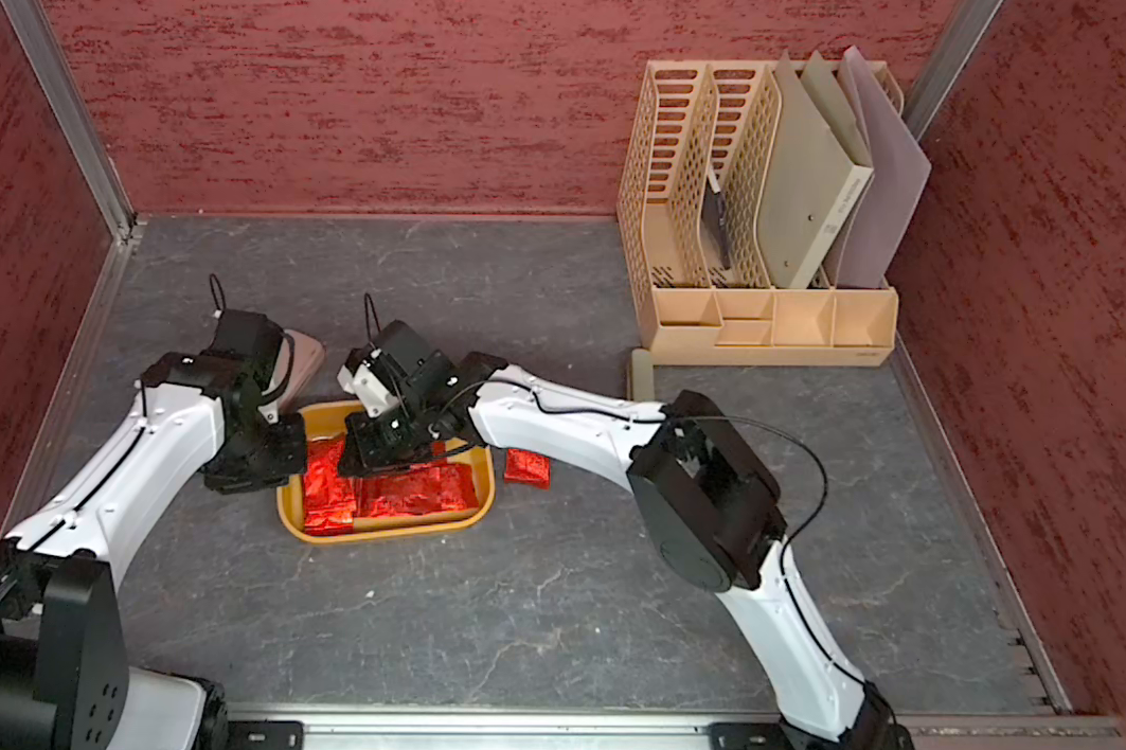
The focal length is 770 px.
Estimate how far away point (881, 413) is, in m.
1.020
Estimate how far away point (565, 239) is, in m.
1.213
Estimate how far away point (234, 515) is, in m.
0.919
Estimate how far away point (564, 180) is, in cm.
122.2
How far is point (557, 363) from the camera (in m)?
1.069
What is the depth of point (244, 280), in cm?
115.9
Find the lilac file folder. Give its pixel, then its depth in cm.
(873, 246), 102.6 cm
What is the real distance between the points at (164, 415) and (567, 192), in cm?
81.8
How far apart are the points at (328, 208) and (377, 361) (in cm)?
55.1
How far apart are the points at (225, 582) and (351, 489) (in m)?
0.172
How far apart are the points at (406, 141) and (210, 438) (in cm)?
66.7
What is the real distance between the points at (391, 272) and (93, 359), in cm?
44.0
